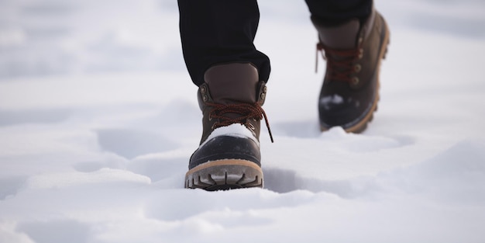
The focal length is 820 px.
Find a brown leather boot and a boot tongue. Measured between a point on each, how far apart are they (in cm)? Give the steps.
Brown leather boot: pixel (228, 130), depth: about 117.8 cm
Boot tongue: pixel (232, 83), depth: about 121.3 cm
Offset in the image plane: about 6.9 cm
Depth offset = 121.3 - 117.8 = 3.5 cm
Total distance = sqrt(offset in the image plane^2 + depth offset^2) = sqrt(6.9^2 + 3.5^2) = 7.7 cm
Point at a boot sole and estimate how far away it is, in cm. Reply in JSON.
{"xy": [374, 104], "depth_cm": 158.9}
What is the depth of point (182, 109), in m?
1.680
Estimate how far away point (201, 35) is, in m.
1.222
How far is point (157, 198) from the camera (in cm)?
107.4
